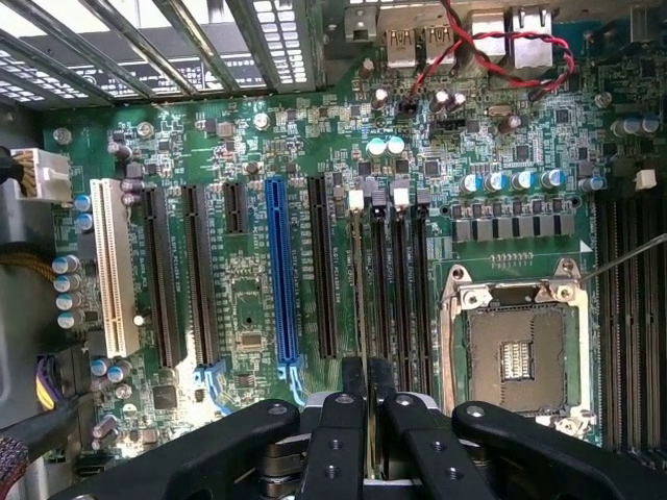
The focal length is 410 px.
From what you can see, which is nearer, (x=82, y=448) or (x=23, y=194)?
(x=23, y=194)

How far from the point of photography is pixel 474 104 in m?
0.206

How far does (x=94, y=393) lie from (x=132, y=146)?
0.130m

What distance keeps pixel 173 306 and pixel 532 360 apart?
18.7 cm

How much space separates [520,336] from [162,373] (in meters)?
0.188

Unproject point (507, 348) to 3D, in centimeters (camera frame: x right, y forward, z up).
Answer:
(9.0, 21.1, -4.8)

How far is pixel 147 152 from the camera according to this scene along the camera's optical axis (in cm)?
20.7

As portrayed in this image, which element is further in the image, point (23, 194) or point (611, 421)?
point (611, 421)

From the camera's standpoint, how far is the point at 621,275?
0.208 meters

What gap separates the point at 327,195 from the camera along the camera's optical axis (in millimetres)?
208

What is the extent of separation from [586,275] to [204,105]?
211mm

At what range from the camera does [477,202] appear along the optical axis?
20.8 cm

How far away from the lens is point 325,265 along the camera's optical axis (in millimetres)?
203

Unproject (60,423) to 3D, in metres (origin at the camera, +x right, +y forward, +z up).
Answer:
(-0.105, 0.157, -0.065)

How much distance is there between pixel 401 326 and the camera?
209 millimetres

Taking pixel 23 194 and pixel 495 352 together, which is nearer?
pixel 23 194

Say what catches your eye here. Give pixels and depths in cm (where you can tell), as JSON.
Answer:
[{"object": "white end clips", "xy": [356, 199], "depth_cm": 19.1}, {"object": "green motherboard", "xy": [251, 136], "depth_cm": 20.7}, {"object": "ram", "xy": [362, 302]}]

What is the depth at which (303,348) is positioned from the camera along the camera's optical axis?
0.703ft
